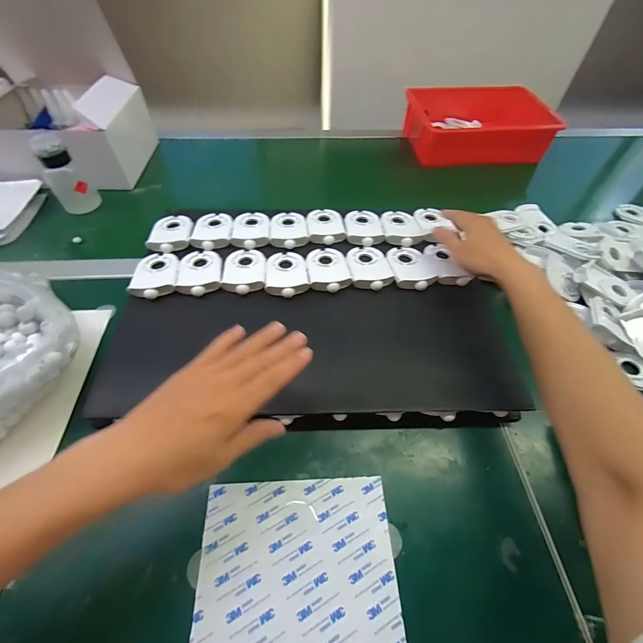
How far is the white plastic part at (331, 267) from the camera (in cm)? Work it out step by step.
Edge pixels: (307, 270), (349, 270)
Actual span: about 5.9 cm
Span in the image = 349 - 307 = 42 px
Focal length: about 330 px
Depth = focal length * actual span / span in the image = 330 * 5.9 / 42 = 46.4 cm
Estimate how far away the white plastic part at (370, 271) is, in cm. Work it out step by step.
Edge pixels: (348, 269), (391, 269)
Actual span: about 6.1 cm
Span in the image = 391 - 348 = 43 px
Depth = focal length * actual span / span in the image = 330 * 6.1 / 43 = 46.8 cm
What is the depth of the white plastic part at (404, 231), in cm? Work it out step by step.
Edge pixels: (382, 229), (421, 229)
Actual span: about 6.1 cm
Span in the image = 421 - 382 = 39 px
Depth = focal length * actual span / span in the image = 330 * 6.1 / 39 = 51.6 cm
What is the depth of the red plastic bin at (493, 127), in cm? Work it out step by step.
Edge pixels: (402, 128), (564, 125)
Actual span: about 36.8 cm
Span in the image = sqrt((564 - 402)^2 + (128 - 125)^2) = 162 px
Depth = focal length * actual span / span in the image = 330 * 36.8 / 162 = 75.0 cm
